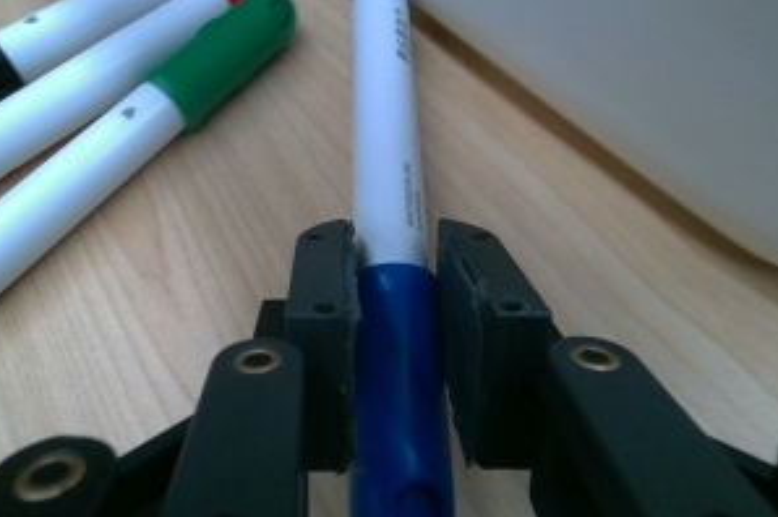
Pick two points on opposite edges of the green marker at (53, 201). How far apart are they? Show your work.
Real size ≈ 1.4 cm
Endpoints: (32, 176), (74, 226)
Size in pixels = √((74 − 32)² + (226 − 176)²) = 65 px
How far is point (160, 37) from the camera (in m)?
0.145
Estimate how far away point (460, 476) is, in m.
0.097
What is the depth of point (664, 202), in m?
0.137
